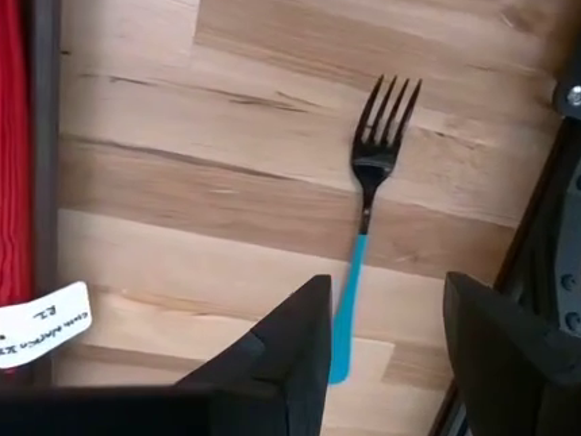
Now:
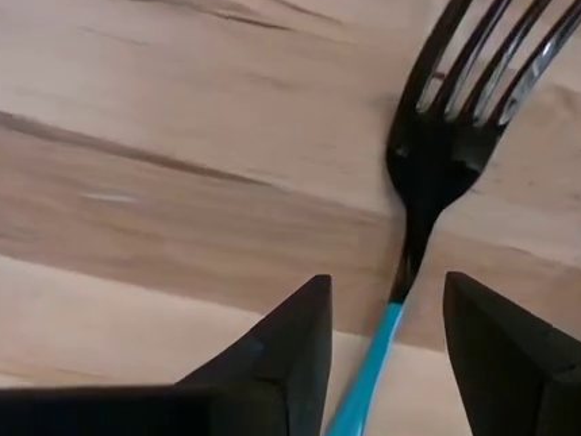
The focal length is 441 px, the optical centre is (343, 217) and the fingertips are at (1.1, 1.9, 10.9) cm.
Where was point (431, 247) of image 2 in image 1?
[374, 206]
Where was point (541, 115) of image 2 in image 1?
[414, 140]
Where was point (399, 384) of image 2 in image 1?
[368, 294]
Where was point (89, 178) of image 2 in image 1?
[214, 182]
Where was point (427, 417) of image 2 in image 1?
[387, 317]
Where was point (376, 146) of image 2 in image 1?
[346, 159]
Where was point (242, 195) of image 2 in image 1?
[287, 186]
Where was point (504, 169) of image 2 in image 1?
[403, 165]
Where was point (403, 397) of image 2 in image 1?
[371, 304]
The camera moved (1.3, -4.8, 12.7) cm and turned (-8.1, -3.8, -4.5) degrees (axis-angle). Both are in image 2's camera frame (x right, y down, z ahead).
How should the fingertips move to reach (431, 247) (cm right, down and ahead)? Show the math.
Match in image 1: (374, 206)
Lens distortion: small
Corrected for the turn = (374, 206) rotated by (8.1, 3.8, 4.5) degrees = (407, 146)
Parallax in y = 146 − 247 = -101 px
Pixels from centre = 146 − 217 = -71 px
Depth = (focal length × move down − pixels from centre × move ahead) ÷ parallax = (441 × (-4.8) − (-71) × 12.7) ÷ (-101) = (-2116.8 − (-901.7)) ÷ (-101) = -1215.1 ÷ (-101) = 12.0 cm
Right of the camera = (x − centre x) × depth ÷ focal length = (431 − 343) × 12.0 ÷ 441 = 2.4 cm
Down from the camera = (y − centre y) × depth ÷ focal length = (247 − 217) × 12.0 ÷ 441 = 0.8 cm
From the fingertips = (right, down, depth) − fingertips = (2.4, 0.8, 12.0) − (1.1, 1.9, 10.9) = (1.3, -1.1, 1.1) cm
Is that point where the fingertips would close? maybe
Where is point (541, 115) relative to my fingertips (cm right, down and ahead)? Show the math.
Match in image 1: (414, 140)
Lens distortion: small
Corrected for the turn = (414, 140) rotated by (8.1, 3.8, 4.5) degrees = (456, 80)
Parallax in x = 456 − 541 = -85 px
Pixels from centre = 456 − 343 = 113 px
Depth = (focal length × move right − pixels from centre × move ahead) ÷ parallax = (441 × 1.3 − 113 × 12.7) ÷ (-85) = (573.3 − 1435.1) ÷ (-85) = -861.8 ÷ (-85) = 10.1 cm
Right of the camera = (x − centre x) × depth ÷ focal length = (541 − 343) × 10.1 ÷ 441 = 4.5 cm
Down from the camera = (y − centre y) × depth ÷ focal length = (115 − 217) × 10.1 ÷ 441 = -2.3 cm
From the fingertips = (right, down, depth) − fingertips = (4.5, -2.3, 10.1) − (1.1, 1.9, 10.9) = (3.4, -4.2, -0.8) cm
Is that point where the fingertips would close? no
